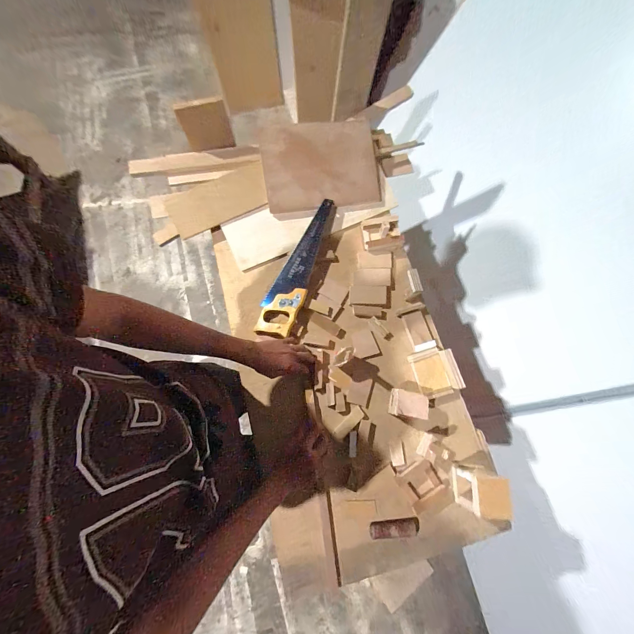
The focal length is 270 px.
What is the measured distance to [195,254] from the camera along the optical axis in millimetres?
1488

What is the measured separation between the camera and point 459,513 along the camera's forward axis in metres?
0.601

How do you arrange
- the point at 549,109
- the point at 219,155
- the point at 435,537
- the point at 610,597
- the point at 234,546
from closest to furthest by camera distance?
the point at 234,546 < the point at 435,537 < the point at 219,155 < the point at 549,109 < the point at 610,597

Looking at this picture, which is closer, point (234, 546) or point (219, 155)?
point (234, 546)

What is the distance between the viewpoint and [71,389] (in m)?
0.501

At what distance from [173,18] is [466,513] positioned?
7.507 feet

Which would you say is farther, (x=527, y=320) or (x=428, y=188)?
(x=428, y=188)

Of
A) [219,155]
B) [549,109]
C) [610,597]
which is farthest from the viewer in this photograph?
[610,597]

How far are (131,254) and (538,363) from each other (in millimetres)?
1982

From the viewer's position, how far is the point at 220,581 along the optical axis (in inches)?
15.28

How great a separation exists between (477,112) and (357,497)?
1.304 meters

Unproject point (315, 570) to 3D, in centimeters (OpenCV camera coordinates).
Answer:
(-0.3, 52.3, 55.9)

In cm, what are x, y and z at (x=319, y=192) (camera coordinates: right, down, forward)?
(0.7, -33.7, 73.3)

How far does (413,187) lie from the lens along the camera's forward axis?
1162mm

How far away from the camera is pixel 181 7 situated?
1270mm

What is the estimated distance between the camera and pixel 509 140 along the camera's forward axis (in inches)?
36.85

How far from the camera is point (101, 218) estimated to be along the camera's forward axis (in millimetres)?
1557

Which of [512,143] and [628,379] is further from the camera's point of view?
[512,143]

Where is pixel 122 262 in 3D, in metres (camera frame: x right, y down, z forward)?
(-1.091, -0.308, 1.519)

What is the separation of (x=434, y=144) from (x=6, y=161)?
2.129 meters

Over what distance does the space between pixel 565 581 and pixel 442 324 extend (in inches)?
44.45

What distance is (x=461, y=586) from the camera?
3.621 ft

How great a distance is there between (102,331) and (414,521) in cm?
76.2
